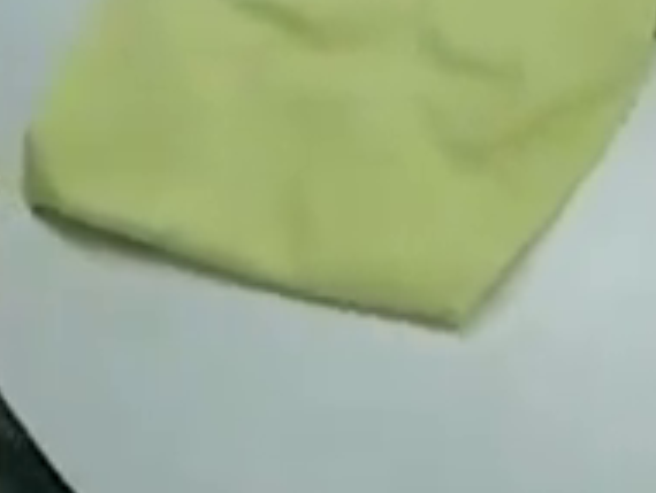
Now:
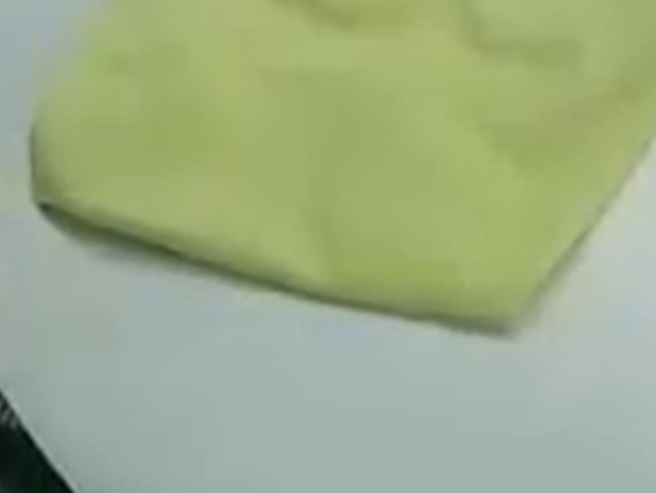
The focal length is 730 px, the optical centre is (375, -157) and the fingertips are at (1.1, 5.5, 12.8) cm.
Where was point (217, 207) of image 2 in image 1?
[198, 209]
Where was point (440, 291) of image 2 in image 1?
[399, 291]
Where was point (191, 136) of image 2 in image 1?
[175, 143]
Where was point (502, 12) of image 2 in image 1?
[465, 35]
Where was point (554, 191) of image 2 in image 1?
[506, 201]
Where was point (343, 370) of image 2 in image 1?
[310, 362]
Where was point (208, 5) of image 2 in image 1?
[194, 21]
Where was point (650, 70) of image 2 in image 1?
[600, 92]
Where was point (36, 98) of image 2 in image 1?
[30, 104]
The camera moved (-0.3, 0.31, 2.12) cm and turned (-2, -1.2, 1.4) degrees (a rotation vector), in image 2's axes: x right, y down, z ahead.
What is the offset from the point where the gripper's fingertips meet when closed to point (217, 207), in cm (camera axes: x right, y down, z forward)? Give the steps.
Match in image 1: (198, 209)
Lens distortion: too large to triangulate
Estimated depth ≈ 22.2 cm
Right of the camera ≈ -5.4 cm
Down from the camera ≈ 12.4 cm
Offset = (right, down, depth) − fingertips = (-5.4, 12.4, 22.2) − (1.1, 5.5, 12.8) = (-6.5, 6.9, 9.4) cm
If I closed now, would that point be between the fingertips? no
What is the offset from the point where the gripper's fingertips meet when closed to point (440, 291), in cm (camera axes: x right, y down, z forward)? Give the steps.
Match in image 1: (399, 291)
Lens distortion: large, but it mostly cancels out here
Corrected for the turn = (399, 291) rotated by (2, 1.2, -1.4) degrees = (424, 256)
Disparity in y = 256 − 291 = -35 px
Pixels from centre = 256 − (-157) = 413 px
Depth = (focal length × move down − pixels from centre × move ahead) / disparity = (730 × 0.31 − 413 × 2.12) / (-35) = (226.3 − 875.56) / (-35) = -649.26 / (-35) = 18.6 cm
Right of the camera ≈ 1.9 cm
Down from the camera ≈ 13.3 cm
Offset = (right, down, depth) − fingertips = (1.9, 13.3, 18.6) − (1.1, 5.5, 12.8) = (0.8, 7.8, 5.8) cm
If I closed now, would that point be between the fingertips? no
